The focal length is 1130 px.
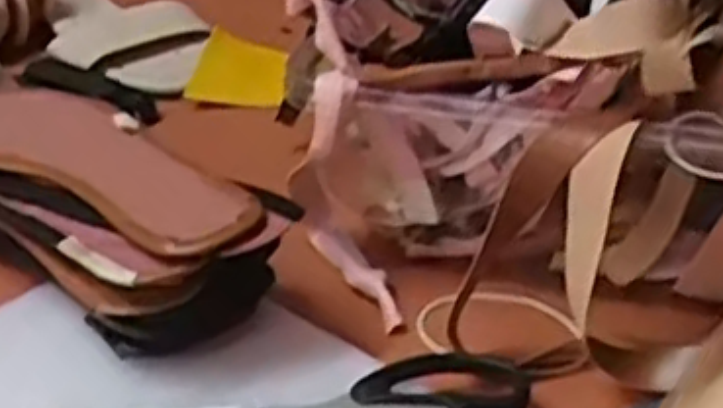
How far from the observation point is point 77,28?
793mm

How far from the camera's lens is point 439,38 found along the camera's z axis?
58.0 cm

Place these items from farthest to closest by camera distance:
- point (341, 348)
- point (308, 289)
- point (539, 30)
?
point (308, 289) > point (341, 348) > point (539, 30)

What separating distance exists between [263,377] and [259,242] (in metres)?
0.058

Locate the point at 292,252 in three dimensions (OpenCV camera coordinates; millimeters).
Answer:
(-35, 24, 576)

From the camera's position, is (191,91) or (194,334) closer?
(194,334)

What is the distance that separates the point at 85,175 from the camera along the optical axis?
0.527 metres

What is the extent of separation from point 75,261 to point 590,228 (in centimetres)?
21.5

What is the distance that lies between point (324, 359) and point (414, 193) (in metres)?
0.098

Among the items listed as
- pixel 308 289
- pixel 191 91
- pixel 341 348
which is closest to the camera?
pixel 341 348

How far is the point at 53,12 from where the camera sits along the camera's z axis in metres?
0.814

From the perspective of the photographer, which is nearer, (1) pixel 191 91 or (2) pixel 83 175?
(2) pixel 83 175

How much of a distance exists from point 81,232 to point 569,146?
21.3 cm

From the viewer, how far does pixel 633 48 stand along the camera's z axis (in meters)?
0.423

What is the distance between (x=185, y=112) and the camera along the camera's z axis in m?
0.710

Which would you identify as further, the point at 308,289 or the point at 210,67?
the point at 210,67

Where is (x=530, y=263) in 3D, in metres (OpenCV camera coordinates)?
(0.081, 0.029, 0.544)

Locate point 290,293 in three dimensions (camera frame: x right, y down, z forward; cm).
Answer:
(-3.4, 4.3, 54.8)

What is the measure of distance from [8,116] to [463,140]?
249 millimetres

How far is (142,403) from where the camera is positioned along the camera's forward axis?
1.550 feet

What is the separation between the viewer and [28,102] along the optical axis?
2.013 feet

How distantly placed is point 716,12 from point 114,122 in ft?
0.984

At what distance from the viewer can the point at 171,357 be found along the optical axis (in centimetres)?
49.6
